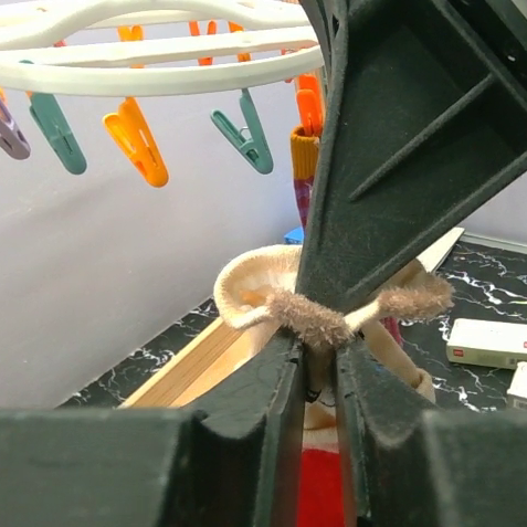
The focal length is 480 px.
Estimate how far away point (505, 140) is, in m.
0.128
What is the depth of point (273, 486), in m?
0.064
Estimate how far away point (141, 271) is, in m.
0.785
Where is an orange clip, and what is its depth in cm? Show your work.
Location: (128, 127)
Edge pixels: (118, 108), (157, 187)
Size in pixels = √((157 − 118)² + (187 − 108)²) = 88 px
Actual size ≈ 5.6 cm
Distance = focal length × actual size ÷ size in pixels = 480 × 5.6 ÷ 88 = 30.5 cm
